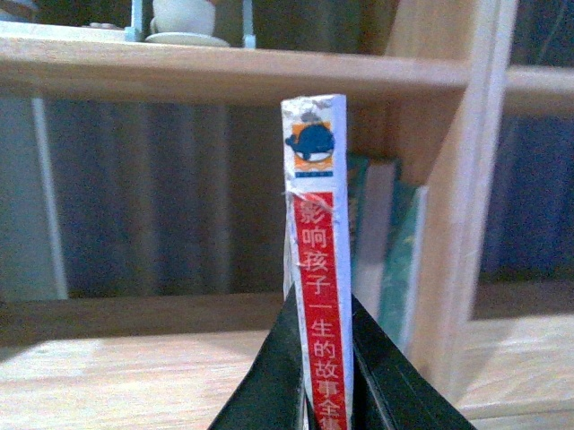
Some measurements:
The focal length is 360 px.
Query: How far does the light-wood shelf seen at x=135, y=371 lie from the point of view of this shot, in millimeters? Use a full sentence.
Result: Relative to the camera, the light-wood shelf seen at x=135, y=371 sits at a depth of 426 mm.
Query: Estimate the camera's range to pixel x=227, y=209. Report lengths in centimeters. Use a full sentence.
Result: Seen from the camera, pixel x=227, y=209 lies at a depth of 67.6 cm.
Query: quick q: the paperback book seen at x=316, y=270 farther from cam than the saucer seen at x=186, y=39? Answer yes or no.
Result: No
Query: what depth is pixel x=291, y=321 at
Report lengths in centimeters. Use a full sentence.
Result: The camera is separated from pixel x=291, y=321 by 7.8 cm.
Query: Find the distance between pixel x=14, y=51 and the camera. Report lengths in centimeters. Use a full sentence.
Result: Along the camera's viewing axis, pixel x=14, y=51 is 24.5 cm out.
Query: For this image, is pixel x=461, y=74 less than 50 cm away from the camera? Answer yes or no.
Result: Yes
